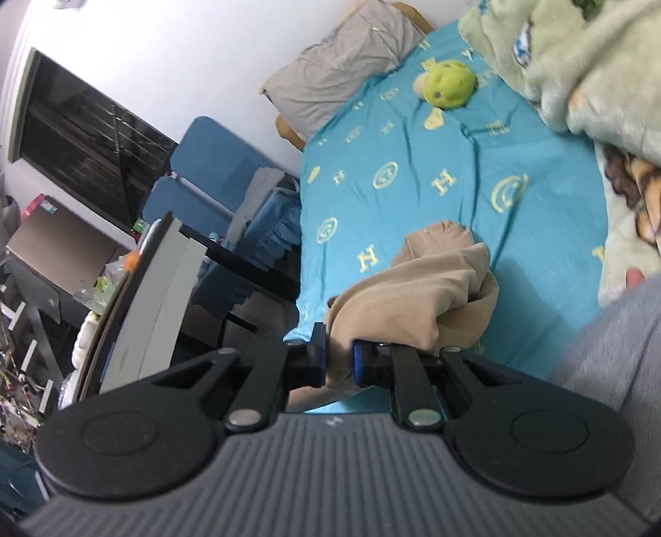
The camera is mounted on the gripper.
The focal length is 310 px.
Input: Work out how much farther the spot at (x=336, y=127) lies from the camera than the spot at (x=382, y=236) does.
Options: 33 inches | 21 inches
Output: 21 inches
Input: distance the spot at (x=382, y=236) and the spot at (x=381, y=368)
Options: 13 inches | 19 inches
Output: 19 inches
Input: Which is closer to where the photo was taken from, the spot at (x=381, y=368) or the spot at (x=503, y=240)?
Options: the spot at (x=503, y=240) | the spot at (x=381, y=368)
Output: the spot at (x=381, y=368)
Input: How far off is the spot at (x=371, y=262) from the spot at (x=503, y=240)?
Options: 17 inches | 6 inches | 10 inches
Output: 10 inches
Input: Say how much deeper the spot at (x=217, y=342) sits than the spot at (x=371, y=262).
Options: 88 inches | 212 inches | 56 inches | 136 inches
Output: 56 inches
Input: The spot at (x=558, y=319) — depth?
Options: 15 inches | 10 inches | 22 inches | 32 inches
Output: 10 inches
